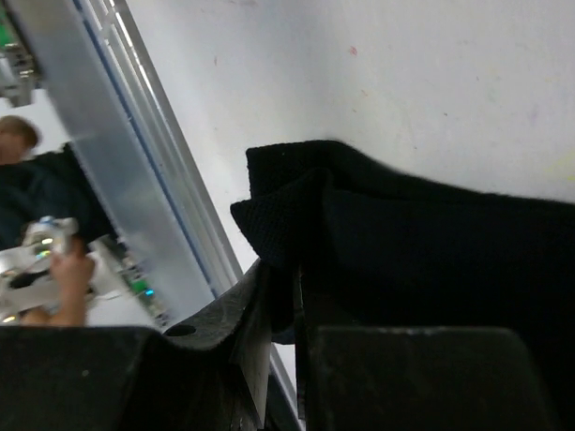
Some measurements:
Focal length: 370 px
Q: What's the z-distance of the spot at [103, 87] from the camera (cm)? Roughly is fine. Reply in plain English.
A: The distance between the lens and the spot at [103, 87] is 33cm.
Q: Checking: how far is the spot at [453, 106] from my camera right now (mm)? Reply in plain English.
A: The distance from the camera to the spot at [453, 106] is 88mm.
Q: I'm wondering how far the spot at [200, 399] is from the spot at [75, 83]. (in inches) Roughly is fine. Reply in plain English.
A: Going straight from the spot at [75, 83] to the spot at [200, 399] covers 18in.
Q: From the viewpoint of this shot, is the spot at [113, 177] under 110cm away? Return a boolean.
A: True
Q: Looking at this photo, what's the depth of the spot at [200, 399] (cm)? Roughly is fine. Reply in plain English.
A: In camera coordinates, the spot at [200, 399] has a depth of 6cm.
